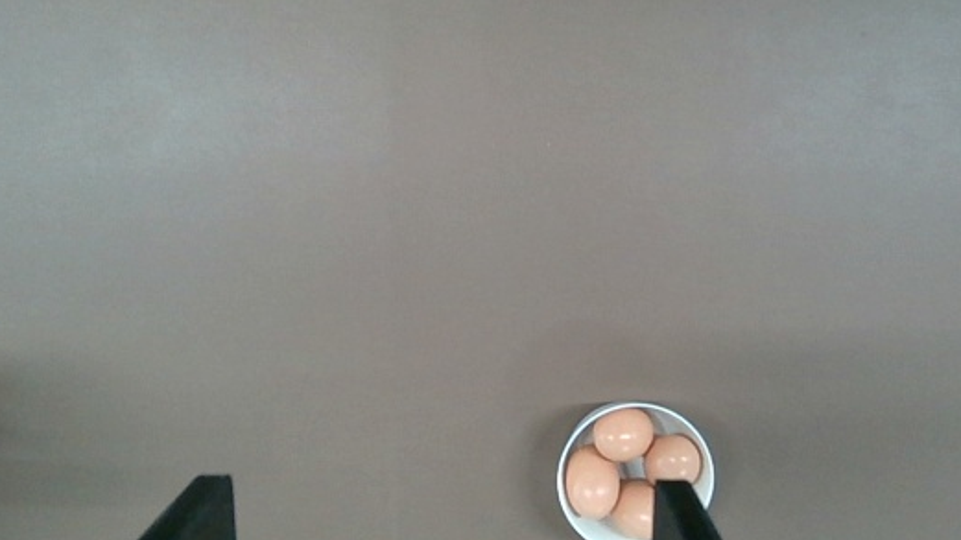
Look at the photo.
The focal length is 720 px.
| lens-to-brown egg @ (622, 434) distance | 53.1 centimeters |
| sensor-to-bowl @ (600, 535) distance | 53.7 centimeters |
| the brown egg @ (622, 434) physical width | 4.6 centimeters |
